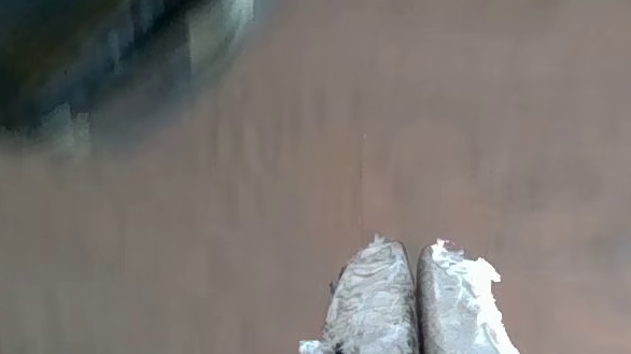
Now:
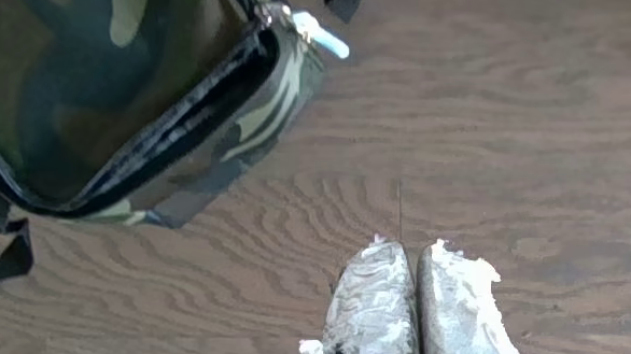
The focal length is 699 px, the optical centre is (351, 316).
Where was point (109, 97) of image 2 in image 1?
[42, 5]
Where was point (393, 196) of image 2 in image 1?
[353, 115]
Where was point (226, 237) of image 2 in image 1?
[178, 156]
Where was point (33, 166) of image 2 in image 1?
out of view
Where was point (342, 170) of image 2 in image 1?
[300, 87]
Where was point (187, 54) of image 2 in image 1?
out of view
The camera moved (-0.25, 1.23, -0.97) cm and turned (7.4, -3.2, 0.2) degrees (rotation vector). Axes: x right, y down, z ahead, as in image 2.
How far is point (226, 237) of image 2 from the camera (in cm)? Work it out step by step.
Match in image 1: (178, 156)
Lens distortion: small
Without the rotation = (178, 156) rotated by (-7.4, 3.2, -0.2) degrees = (222, 251)
Parallax in y = 251 - 237 = 14 px
Pixels from centre = 251 - 316 = -65 px
Depth = (focal length * move down - pixels from centre * move ahead) / parallax = (699 * 1.23 - (-65) * (-0.97)) / 14 = (859.77 - 63.05) / 14 = 796.72 / 14 = 56.9 cm
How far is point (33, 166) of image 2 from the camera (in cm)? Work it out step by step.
Match in image 1: out of view, so can't triangulate
Estimated depth ≈ 42.1 cm
